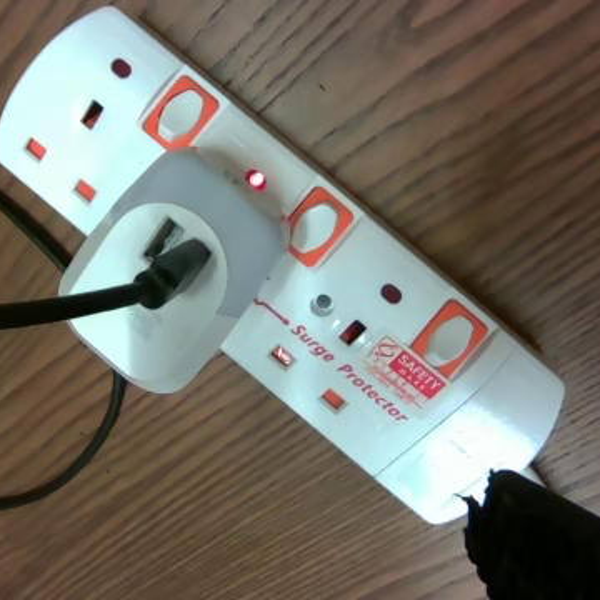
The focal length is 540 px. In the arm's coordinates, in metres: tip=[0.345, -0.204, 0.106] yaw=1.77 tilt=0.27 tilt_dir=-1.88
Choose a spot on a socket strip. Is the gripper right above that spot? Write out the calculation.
Socket strip: pixel (365, 340)
Spot straight below the gripper: (286, 327)
Gap right in the picture ≈ 0.026 m
Gap up in the picture ≈ -0.002 m
Picture right, in the arm's axes = (cos(yaw), sin(yaw)) = (cos(1.77), sin(1.77)) = (-0.198, 0.980)
Picture up, in the arm's axes = (-sin(yaw), cos(yaw)) = (-0.980, -0.198)
Move = gap right × picture right + gap up × picture up = 0.026 × (-0.198, 0.980) + (-0.002) × (-0.980, -0.198) = (-0.003, 0.026) m
Goal = tip + move = (0.345, -0.204) + (-0.003, 0.026) = (0.342, -0.178) m
Length of the move = √((-0.003)² + 0.026²) = 0.026 m
Lined up (within 0.02 m)? 0.026 ≥ 0.02, so no
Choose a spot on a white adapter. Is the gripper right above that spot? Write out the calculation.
White adapter: pixel (180, 205)
Spot straight below the gripper: (286, 327)
Gap right in the picture ≈ -0.024 m
Gap up in the picture ≈ 0.043 m
Picture right, in the arm's axes = (cos(yaw), sin(yaw)) = (cos(1.77), sin(1.77)) = (-0.198, 0.980)
Picture up, in the arm's axes = (-sin(yaw), cos(yaw)) = (-0.980, -0.198)
Move = gap right × picture right + gap up × picture up = -0.024 × (-0.198, 0.980) + 0.043 × (-0.980, -0.198) = (-0.037, -0.032) m
Goal = tip + move = (0.345, -0.204) + (-0.037, -0.032) = (0.308, -0.236) m
Length of the move = √((-0.037)² + (-0.032)²) = 0.049 m
Lined up (within 0.02 m)? 0.049 ≥ 0.02, so no
